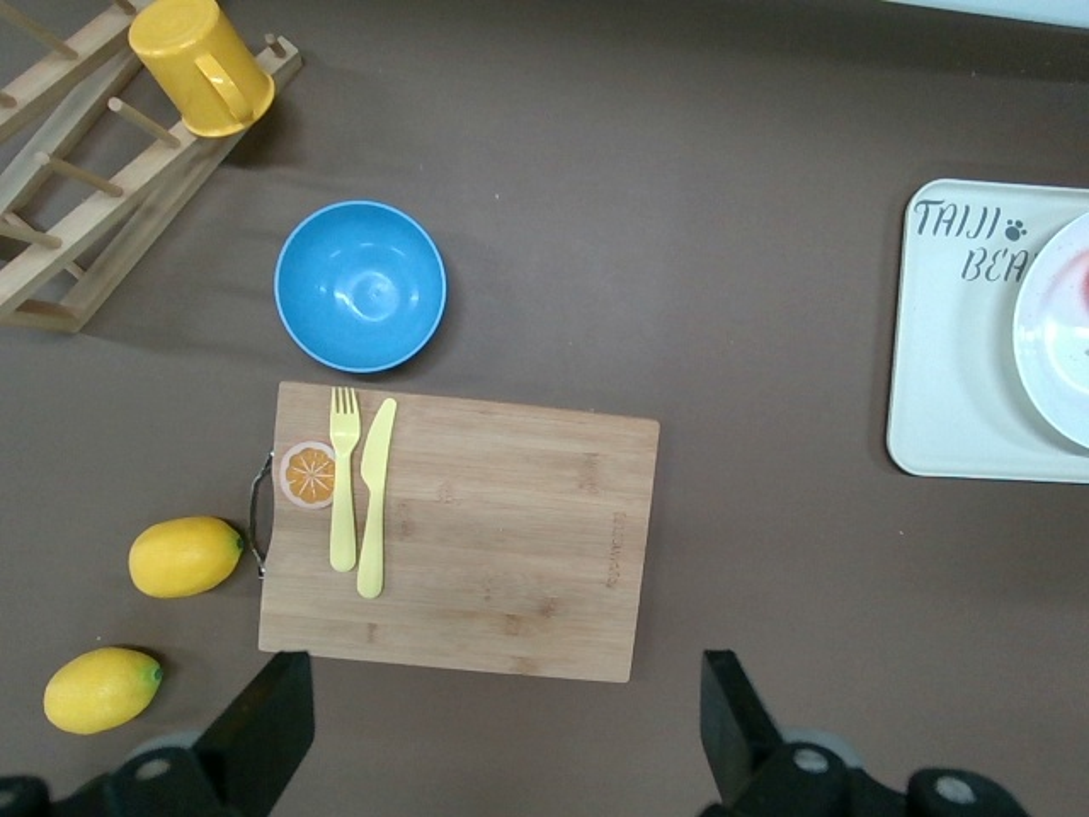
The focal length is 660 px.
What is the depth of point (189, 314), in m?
0.566
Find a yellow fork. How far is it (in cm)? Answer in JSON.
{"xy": [342, 407], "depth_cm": 56.1}
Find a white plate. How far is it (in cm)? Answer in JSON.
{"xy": [1052, 302], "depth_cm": 59.7}
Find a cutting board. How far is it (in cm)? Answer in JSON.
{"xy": [519, 502], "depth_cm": 57.6}
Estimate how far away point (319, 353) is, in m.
0.527
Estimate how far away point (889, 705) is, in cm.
61.4
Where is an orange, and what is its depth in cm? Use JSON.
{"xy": [308, 463], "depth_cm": 56.4}
